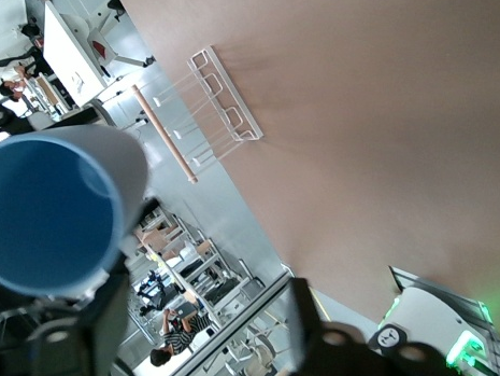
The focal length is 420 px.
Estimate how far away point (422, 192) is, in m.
0.630
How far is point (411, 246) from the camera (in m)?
0.744
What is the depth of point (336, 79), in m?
0.633
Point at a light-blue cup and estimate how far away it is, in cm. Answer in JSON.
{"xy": [48, 202], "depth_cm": 21.2}
